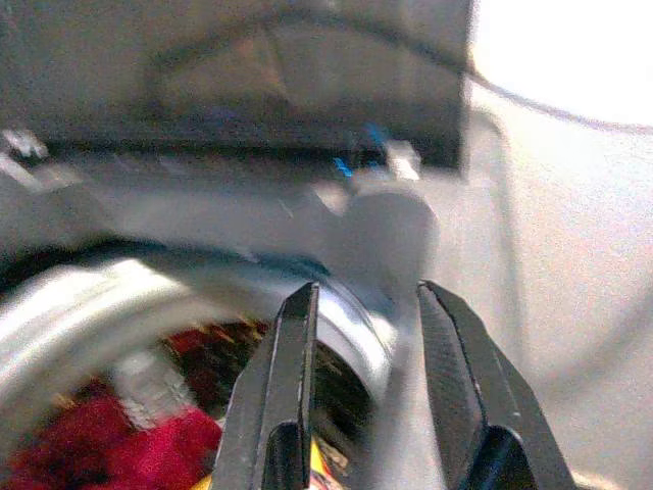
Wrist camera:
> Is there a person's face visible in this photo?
No, there is no face in view.
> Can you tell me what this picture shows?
A blurry close-up shows two dark gripper fingers in front of a grey surface with a round, pale-rimmed opening holding red and other colourful items, beside a pale wall.
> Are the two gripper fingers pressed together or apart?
They are apart, with a gap between them.
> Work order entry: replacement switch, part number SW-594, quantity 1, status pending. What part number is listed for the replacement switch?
The part number listed is SW-594.
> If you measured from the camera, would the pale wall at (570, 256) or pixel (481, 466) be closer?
pixel (481, 466)
